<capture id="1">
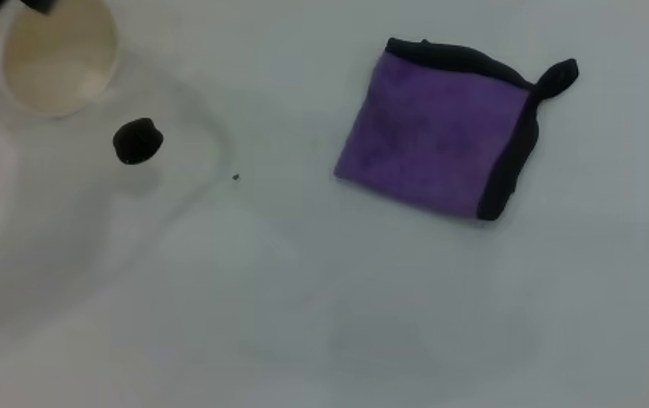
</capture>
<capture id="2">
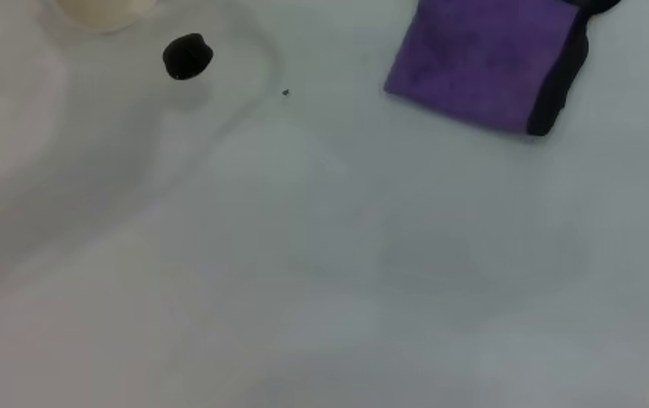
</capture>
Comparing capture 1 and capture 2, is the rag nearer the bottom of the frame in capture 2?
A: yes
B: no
B
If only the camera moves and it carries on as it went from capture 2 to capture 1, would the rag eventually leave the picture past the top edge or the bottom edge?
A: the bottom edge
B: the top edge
A
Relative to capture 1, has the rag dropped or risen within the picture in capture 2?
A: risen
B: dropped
A
